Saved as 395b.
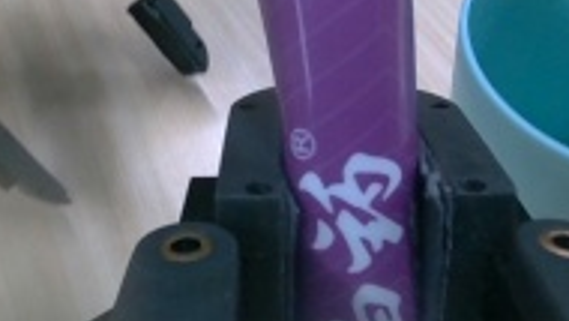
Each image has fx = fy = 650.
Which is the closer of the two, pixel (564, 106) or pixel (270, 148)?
Pixel (270, 148)
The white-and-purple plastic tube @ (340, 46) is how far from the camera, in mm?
77mm
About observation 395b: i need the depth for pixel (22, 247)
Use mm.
255mm
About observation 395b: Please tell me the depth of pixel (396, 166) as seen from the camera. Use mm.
81mm
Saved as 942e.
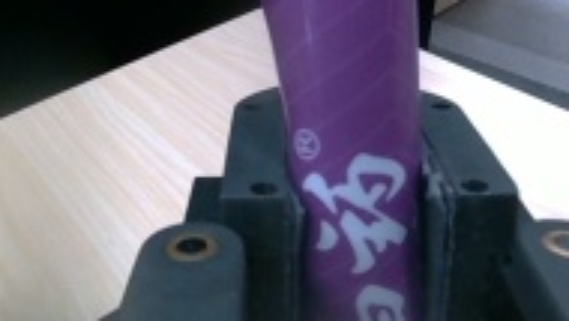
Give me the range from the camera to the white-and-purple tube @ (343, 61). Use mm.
78mm
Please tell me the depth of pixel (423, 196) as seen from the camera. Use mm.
84mm
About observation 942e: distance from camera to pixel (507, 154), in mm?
431mm
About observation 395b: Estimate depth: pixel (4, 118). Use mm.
295mm
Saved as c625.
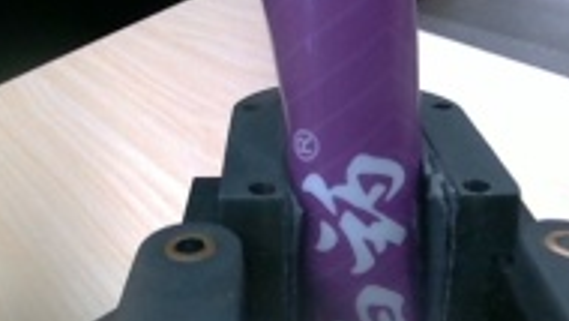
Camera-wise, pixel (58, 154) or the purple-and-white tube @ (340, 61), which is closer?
The purple-and-white tube @ (340, 61)
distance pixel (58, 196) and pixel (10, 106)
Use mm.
132mm
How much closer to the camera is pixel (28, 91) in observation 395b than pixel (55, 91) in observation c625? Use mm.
188mm
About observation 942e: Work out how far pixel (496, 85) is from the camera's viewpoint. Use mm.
501mm
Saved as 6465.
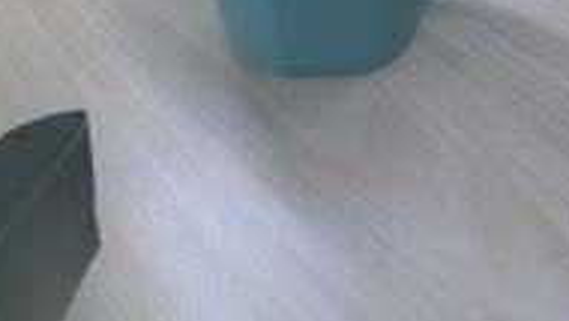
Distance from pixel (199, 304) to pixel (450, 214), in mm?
74mm
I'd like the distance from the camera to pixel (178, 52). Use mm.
229mm
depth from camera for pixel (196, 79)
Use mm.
221mm
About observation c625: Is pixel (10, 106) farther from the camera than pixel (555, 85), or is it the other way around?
Pixel (10, 106)
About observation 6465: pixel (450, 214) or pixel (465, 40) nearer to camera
Pixel (450, 214)
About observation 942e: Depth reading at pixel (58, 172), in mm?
467mm
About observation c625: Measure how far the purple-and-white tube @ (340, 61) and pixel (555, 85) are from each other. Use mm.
374mm
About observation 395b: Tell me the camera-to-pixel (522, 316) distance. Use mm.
67mm
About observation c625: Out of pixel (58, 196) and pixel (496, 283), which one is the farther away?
Pixel (58, 196)
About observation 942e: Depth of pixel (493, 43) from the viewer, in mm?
1948mm
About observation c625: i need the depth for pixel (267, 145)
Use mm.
89mm
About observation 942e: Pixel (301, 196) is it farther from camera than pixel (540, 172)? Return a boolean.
False
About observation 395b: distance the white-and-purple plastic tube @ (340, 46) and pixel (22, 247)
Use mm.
214mm
